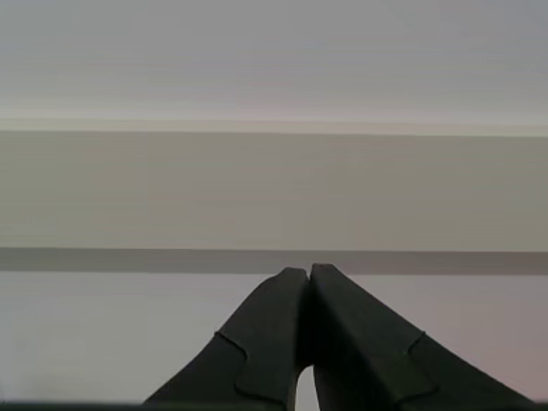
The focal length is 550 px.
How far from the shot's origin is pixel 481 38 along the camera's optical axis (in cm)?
39.8

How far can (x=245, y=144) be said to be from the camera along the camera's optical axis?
0.394 m

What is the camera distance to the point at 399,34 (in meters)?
0.394

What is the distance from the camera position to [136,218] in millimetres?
412

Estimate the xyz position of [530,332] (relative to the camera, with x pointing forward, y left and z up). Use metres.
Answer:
(0.482, -0.221, -0.109)

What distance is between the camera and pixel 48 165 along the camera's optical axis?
394mm

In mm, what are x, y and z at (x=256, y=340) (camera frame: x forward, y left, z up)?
(71, 2, -17)

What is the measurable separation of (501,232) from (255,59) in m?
0.228

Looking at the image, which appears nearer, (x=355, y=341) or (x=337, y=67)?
(x=355, y=341)

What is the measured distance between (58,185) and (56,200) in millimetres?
12

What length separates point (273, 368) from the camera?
64 millimetres

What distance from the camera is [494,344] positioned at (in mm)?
484

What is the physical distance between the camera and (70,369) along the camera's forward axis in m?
0.471

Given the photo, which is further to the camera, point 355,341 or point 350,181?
point 350,181

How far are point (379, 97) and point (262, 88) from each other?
0.284 ft

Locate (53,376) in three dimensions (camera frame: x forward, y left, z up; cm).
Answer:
(47.3, 19.3, -15.0)

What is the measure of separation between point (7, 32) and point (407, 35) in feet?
0.936

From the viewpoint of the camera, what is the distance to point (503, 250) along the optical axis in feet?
1.423

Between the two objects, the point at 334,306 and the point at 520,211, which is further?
the point at 520,211

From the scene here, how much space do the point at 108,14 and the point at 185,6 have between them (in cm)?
5.5

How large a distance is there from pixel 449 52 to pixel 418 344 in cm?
36.9
